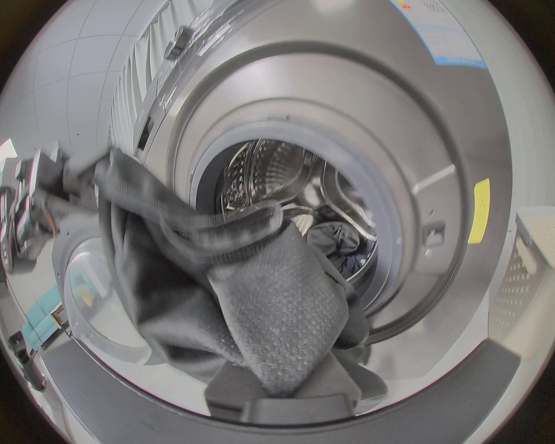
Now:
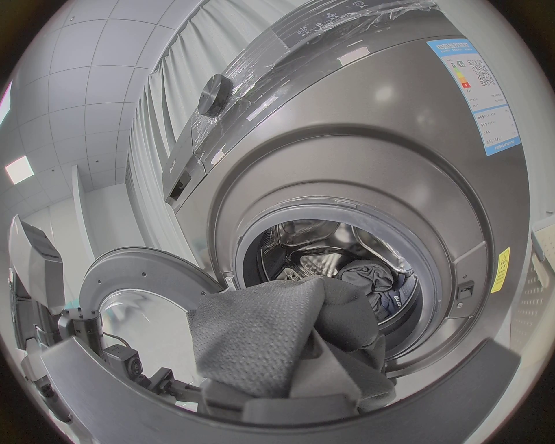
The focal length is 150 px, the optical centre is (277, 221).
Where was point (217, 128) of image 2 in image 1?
[176, 69]
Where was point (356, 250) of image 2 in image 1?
[325, 212]
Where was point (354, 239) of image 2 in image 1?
[323, 201]
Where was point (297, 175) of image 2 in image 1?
[238, 97]
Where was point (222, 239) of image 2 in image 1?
[179, 181]
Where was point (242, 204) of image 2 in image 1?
[193, 137]
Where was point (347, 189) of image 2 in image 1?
[283, 103]
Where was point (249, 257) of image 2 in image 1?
[202, 198]
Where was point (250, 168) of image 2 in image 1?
[200, 99]
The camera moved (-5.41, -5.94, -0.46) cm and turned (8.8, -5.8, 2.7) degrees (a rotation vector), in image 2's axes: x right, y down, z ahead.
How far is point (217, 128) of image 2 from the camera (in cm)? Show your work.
Match in image 1: (176, 69)
Lens distortion: too large to triangulate
Depth ≈ 17.2 cm
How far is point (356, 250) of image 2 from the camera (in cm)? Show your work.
Match in image 1: (325, 212)
Lens distortion: too large to triangulate
Depth ≈ 42.0 cm
